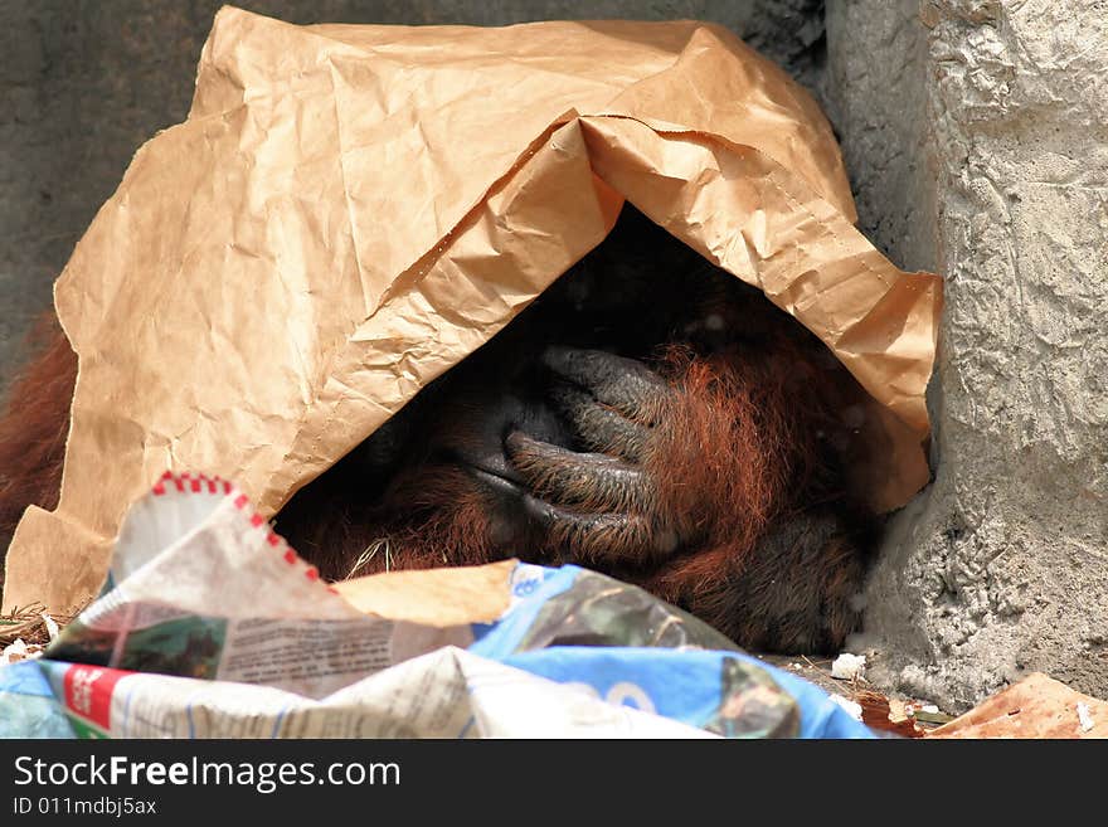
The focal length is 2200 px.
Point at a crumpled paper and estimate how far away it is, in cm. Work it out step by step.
Pixel: (426, 247)
Edges: (67, 329), (835, 146)
Apparent size = √((835 − 67)² + (329 − 146)²) = 790 px
Physical size ≈ 58.0 cm
Depth = focal length × physical size / apparent size = 2200 × 58.0 / 790 = 161.5 cm
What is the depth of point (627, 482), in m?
1.678
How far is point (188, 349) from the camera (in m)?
1.623
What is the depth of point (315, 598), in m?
1.221
